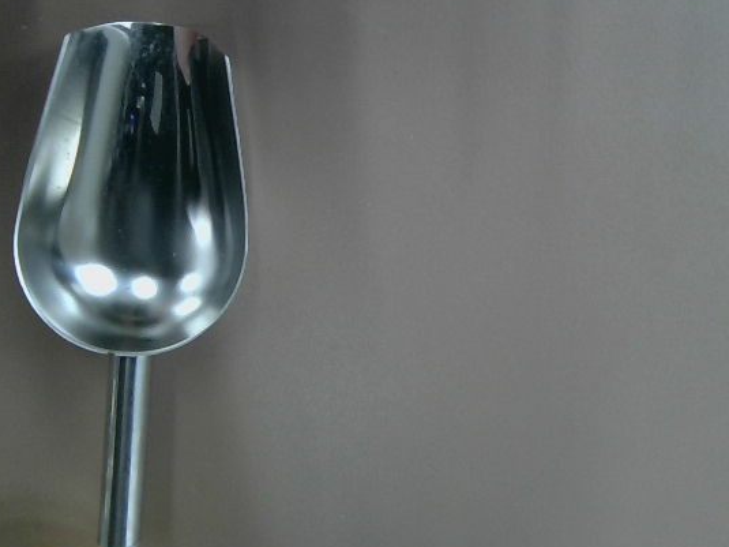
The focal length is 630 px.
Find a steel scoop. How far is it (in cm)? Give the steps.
Pixel: (130, 233)
Endpoints: (15, 261), (224, 308)
Span in pixels = √((224 − 15)² + (308 − 261)²) = 214 px
Actual span ≈ 8.9 cm
Distance from the camera = focal length × actual span / span in pixels = 630 × 8.9 / 214 = 26.2 cm
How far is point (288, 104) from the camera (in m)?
0.305
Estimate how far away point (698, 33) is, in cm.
31.7
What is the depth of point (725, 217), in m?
0.341
